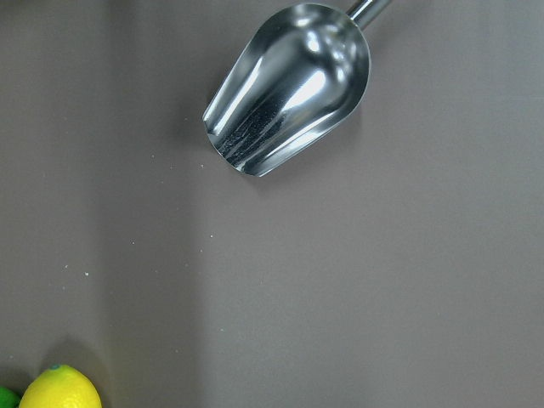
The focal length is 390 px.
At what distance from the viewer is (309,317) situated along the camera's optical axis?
1.178 ft

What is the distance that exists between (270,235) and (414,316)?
0.15 meters

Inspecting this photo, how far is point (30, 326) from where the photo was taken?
1.178ft

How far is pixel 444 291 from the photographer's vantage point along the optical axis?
0.36m

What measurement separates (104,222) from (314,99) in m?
0.21

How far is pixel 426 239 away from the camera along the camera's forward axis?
35.4 centimetres

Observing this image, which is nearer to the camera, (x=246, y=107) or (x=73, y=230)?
(x=246, y=107)

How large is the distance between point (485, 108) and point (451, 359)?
9.06 inches

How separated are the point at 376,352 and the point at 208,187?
21.5cm

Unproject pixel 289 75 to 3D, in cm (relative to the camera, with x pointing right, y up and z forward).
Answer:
(1.3, 10.3, 31.7)

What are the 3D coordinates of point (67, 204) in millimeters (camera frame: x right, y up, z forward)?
(-183, -1, 351)

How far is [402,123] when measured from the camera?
0.35 metres

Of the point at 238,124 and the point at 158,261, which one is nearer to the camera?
the point at 238,124

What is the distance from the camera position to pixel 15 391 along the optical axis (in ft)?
1.19

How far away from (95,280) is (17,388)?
12.8 centimetres

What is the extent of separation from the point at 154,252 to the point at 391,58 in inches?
10.66

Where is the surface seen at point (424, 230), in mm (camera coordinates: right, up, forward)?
(136, -25, 353)

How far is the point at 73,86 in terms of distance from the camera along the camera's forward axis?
34.3cm

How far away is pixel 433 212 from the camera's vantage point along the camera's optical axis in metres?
0.35

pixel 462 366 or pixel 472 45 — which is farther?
pixel 462 366

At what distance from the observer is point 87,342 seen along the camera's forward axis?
1.182ft
